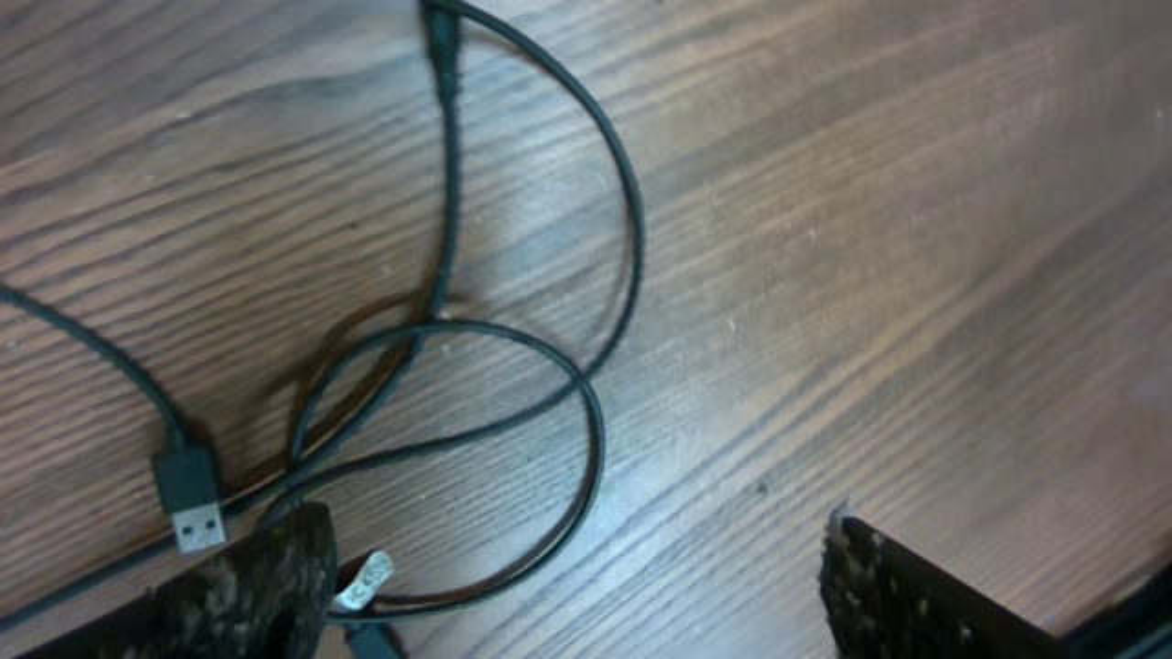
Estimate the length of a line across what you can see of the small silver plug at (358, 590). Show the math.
Real size ≈ 2.4 cm
Edge pixels: (341, 612), (387, 556)
Size in the image = √((387 - 341)² + (612 - 556)²) = 72 px
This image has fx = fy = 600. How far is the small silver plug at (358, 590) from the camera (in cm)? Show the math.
Distance from the camera = focal length · real size / size in the image = 600 · 2.4 / 72 = 20.0 cm
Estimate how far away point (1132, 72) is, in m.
0.227
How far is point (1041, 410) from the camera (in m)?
0.256
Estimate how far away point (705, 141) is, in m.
0.193
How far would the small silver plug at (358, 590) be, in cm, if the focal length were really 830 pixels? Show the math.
Distance from the camera = focal length · real size / size in the image = 830 · 2.4 / 72 = 27.7 cm
